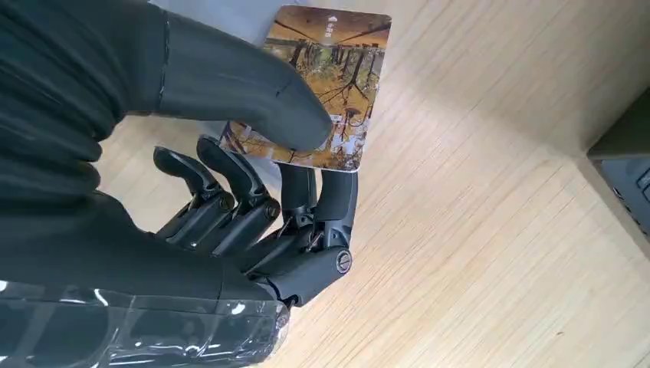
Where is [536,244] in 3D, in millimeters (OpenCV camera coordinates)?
(174, 48, 272)

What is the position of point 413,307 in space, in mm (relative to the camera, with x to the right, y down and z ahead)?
(70, 96, 262)

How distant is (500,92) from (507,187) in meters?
0.071

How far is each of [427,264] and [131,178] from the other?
0.692ft

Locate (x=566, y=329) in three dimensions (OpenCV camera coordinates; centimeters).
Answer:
(22.9, 13.6, 31.3)

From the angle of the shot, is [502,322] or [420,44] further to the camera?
[502,322]

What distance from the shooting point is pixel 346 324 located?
252 millimetres

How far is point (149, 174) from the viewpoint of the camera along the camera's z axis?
192 millimetres

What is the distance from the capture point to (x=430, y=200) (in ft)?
0.785

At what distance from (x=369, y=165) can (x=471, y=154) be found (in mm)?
76

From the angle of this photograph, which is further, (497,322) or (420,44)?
(497,322)

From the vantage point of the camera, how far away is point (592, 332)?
1.037ft

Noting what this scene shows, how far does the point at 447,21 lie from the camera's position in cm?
20.4

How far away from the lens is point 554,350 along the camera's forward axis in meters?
0.318

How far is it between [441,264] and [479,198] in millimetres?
59

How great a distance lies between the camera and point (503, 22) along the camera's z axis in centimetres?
21.0

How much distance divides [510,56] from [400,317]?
20.5cm

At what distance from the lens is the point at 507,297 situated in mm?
282

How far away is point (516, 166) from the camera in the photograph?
0.804ft

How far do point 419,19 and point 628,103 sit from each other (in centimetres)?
17.9
